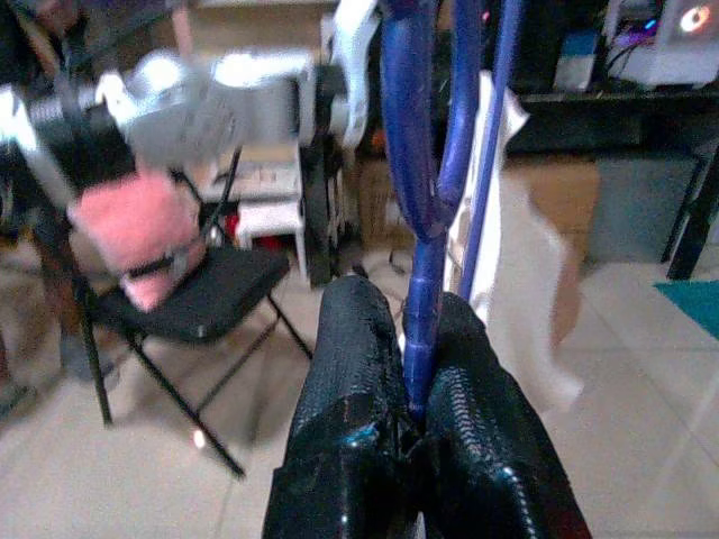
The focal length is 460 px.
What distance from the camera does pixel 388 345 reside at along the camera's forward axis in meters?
0.069

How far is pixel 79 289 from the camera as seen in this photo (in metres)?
0.985

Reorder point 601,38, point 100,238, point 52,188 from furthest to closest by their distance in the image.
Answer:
point 601,38, point 100,238, point 52,188

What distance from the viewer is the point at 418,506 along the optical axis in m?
0.061

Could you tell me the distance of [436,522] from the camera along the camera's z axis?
0.199 feet

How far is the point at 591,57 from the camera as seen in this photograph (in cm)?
126.9

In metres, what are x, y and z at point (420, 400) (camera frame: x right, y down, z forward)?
(0.010, 0.020, 0.069)

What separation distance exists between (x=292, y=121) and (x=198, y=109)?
0.172 feet

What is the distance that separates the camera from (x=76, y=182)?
25.5 cm

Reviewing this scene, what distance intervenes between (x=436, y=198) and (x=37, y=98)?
267 mm

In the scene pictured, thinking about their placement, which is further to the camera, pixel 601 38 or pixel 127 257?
pixel 601 38

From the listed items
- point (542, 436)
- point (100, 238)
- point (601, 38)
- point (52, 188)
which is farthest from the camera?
point (601, 38)

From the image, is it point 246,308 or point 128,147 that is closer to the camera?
point 128,147

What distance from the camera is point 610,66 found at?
1.287m

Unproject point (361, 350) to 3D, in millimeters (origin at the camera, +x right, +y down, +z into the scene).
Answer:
(1, 13, 67)

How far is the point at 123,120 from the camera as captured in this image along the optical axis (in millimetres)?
244

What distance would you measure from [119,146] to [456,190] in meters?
0.238

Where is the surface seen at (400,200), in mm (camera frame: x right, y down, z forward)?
(6, -9, 63)

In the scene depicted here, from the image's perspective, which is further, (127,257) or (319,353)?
(127,257)

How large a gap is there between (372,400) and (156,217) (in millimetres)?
955

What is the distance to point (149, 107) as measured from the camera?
0.243m

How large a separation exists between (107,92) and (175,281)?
80.0cm

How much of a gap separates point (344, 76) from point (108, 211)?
75.6 cm
